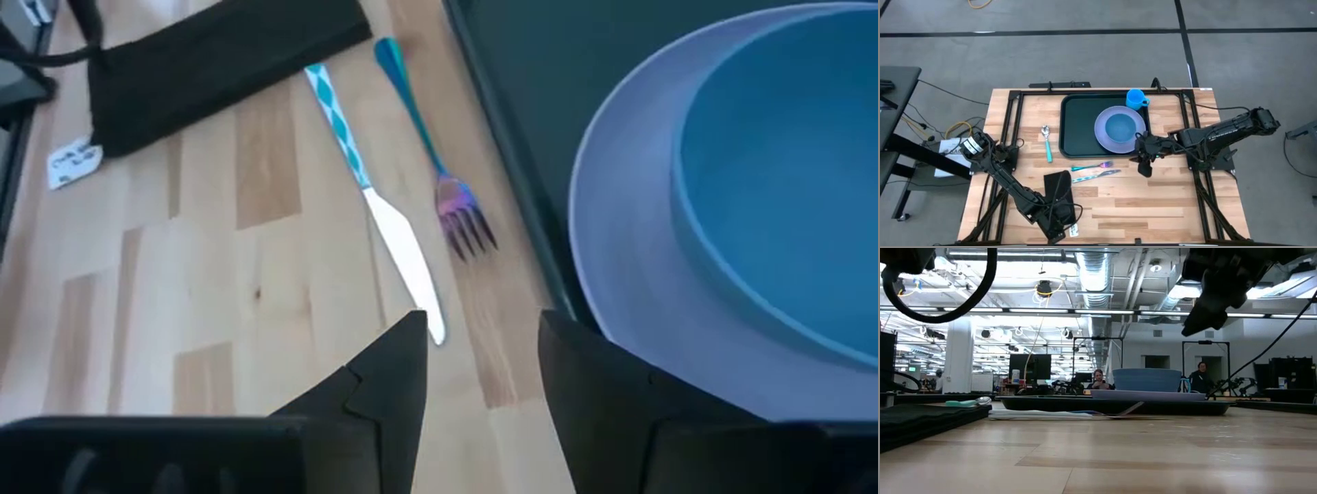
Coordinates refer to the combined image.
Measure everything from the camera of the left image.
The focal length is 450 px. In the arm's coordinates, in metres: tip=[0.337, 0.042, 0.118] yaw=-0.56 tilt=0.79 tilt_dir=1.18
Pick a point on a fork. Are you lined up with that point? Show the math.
Fork: at (438, 168)
Going straight down, the gripper lands at: (504, 390)
Offset right in the image ~ -0.035 m
Offset up in the image ~ 0.136 m
Image right, in the arm's axes = (cos(yaw), sin(yaw)) = (cos(-0.56), sin(-0.56)) = (0.847, -0.531)
Image up, in the arm's axes = (-sin(yaw), cos(yaw)) = (0.531, 0.847)
Move = offset right * image right + offset up * image up = -0.035 * (0.847, -0.531) + 0.136 * (0.531, 0.847) = (0.043, 0.134) m
Target = tip + move = (0.337, 0.042) + (0.043, 0.134) = (0.380, 0.176) m
Length of the move = sqrt(0.043**2 + 0.134**2) = 0.141 m
Lined up (within 0.02 m)? 0.141 >= 0.02, so no
